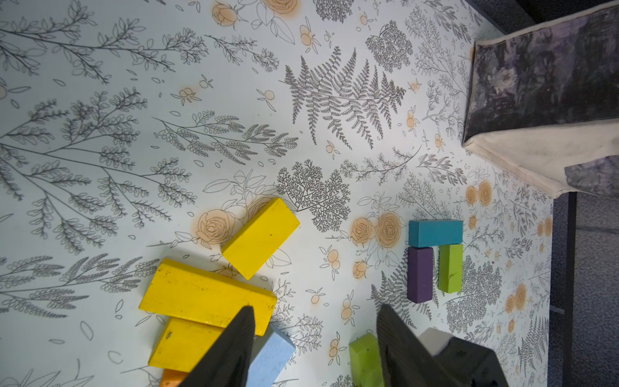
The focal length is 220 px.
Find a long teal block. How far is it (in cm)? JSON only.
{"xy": [428, 233], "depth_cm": 26.8}
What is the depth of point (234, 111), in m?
0.180
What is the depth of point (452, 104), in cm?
31.3
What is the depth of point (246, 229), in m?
0.172
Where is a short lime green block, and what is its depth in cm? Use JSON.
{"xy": [450, 252], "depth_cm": 28.8}
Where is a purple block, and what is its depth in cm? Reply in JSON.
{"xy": [420, 255], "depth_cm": 26.0}
